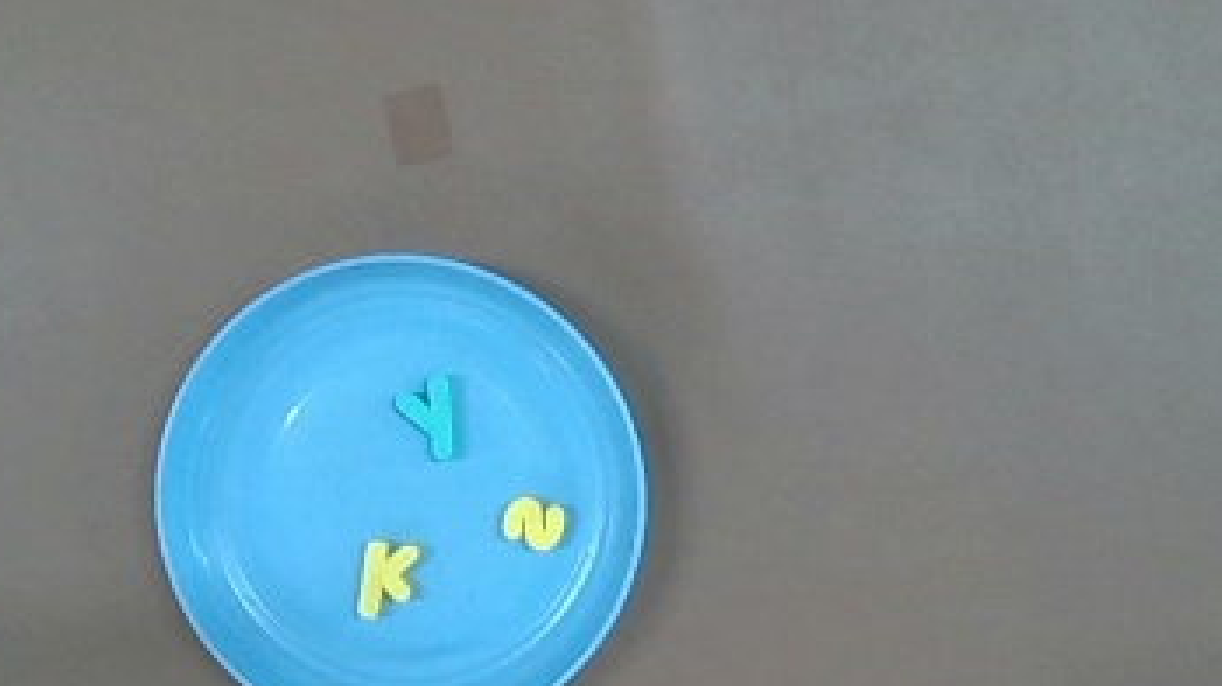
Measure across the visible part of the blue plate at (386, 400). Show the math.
Actual size ≈ 19.8 cm
Edge pixels: (155, 500), (646, 500)
Apparent size = 646 - 155 = 491 px
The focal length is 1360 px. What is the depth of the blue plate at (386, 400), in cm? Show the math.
Depth = focal length · actual size / apparent size = 1360 · 19.8 / 491 = 54.8 cm
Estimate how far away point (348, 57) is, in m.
0.553
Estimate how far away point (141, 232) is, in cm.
56.3
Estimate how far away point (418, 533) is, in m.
0.564
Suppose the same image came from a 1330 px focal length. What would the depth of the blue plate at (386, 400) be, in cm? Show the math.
Depth = focal length · actual size / apparent size = 1330 · 19.8 / 491 = 53.6 cm
